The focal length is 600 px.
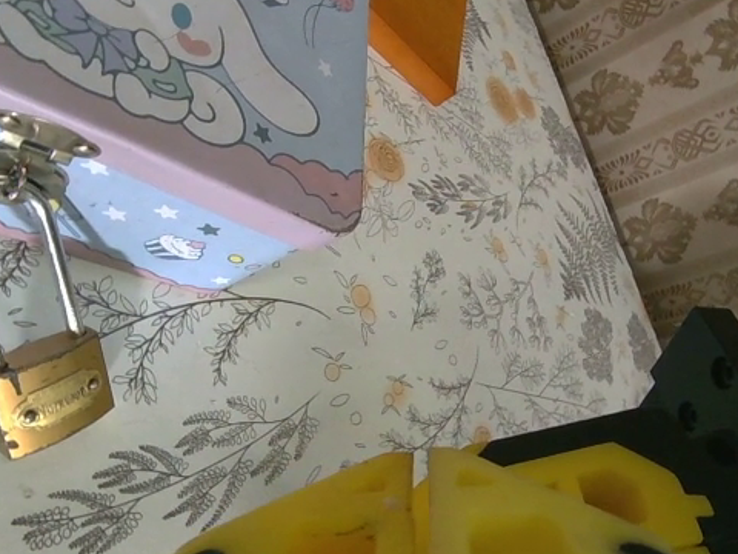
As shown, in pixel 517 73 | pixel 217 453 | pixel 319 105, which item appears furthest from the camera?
pixel 517 73

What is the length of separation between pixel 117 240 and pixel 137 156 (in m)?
0.053

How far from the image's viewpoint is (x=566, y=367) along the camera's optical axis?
407mm

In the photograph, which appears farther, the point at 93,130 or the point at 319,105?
the point at 319,105

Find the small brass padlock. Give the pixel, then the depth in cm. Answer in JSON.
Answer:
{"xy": [48, 390], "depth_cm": 16.4}

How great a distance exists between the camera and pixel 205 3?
169 millimetres

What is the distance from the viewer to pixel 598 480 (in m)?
0.105

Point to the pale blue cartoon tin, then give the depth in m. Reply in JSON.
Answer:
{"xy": [143, 30], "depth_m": 0.152}

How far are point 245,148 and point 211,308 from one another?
3.30 inches

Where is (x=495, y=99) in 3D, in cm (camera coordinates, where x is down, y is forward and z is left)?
(-13.8, 45.7, -9.9)

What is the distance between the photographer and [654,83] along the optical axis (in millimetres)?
560

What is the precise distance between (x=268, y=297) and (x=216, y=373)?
0.132 ft

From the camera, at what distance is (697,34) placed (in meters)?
0.529

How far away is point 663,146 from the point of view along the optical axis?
0.565 metres

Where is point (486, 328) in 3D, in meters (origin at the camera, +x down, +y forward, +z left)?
(0.030, 0.352, -0.070)

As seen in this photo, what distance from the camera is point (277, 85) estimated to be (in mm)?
180

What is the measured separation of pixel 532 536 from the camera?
0.071 metres

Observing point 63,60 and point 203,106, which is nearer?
point 63,60

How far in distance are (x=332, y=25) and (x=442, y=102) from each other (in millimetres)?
189
